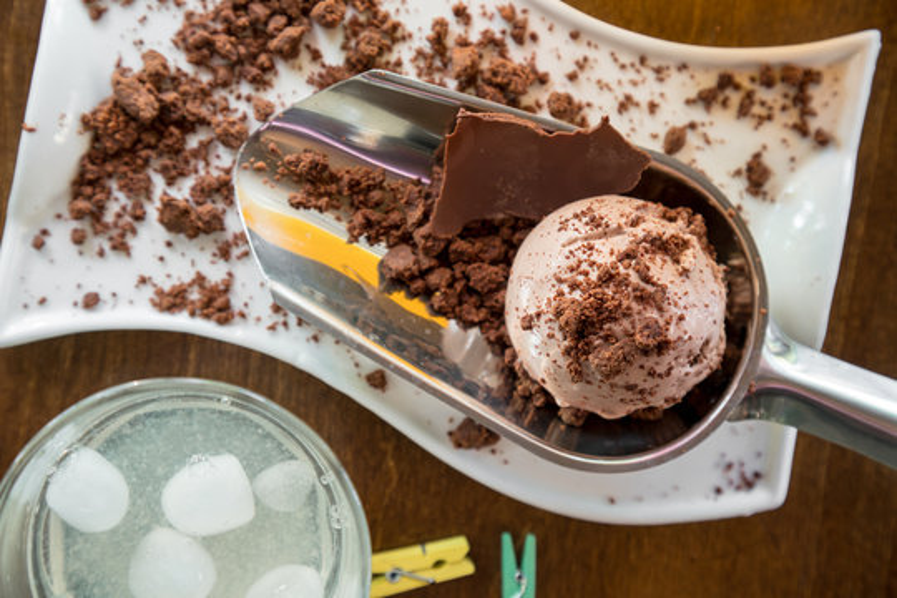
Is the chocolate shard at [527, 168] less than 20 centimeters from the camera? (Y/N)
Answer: N
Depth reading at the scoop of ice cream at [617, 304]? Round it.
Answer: roughly 27 centimeters
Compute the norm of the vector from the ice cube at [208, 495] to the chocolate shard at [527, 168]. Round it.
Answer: roughly 12 centimeters
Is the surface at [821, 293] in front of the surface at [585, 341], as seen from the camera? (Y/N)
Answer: N
